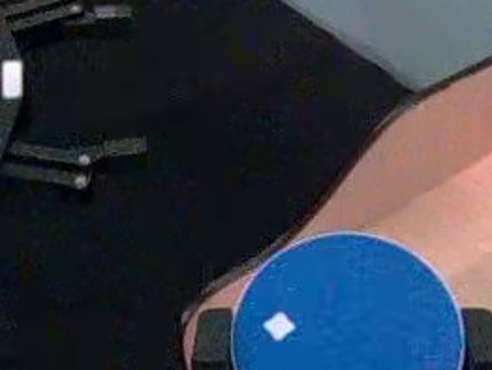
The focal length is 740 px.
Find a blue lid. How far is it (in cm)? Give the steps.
Location: (385, 340)
Edges: (233, 342), (462, 342)
Size in pixels = 462 - 233 = 229 px
True size ≈ 4.6 cm
Distance from the camera = focal length * true size / size in pixels = 740 * 4.6 / 229 = 14.9 cm
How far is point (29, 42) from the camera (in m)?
0.35
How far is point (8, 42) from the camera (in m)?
0.34
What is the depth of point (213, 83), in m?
0.56
